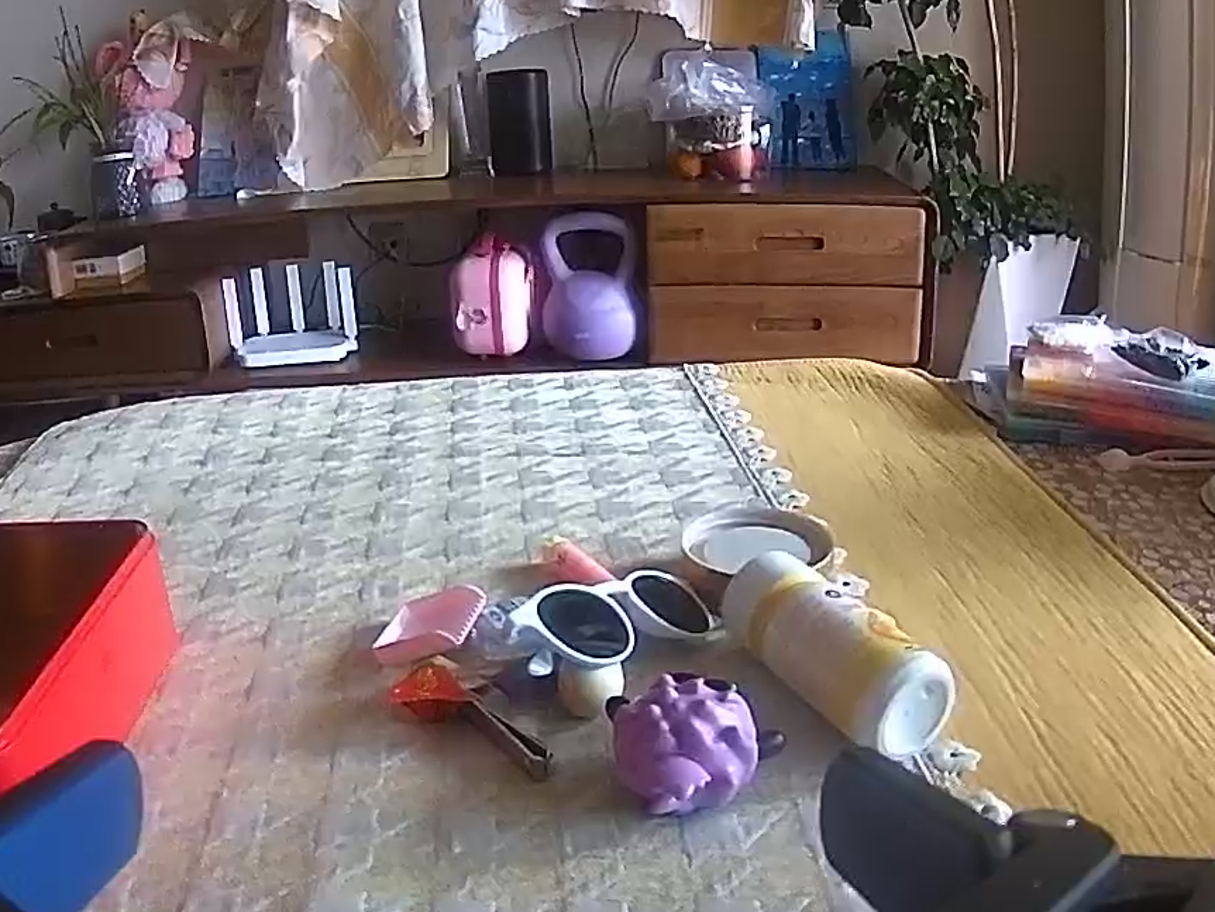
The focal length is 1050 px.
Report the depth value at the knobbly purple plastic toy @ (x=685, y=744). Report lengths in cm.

33.9

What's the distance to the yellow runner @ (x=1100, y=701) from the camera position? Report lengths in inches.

15.4

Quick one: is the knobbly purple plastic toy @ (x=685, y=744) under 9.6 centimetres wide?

Yes.

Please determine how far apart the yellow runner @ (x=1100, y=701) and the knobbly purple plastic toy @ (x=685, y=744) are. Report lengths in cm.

20.3

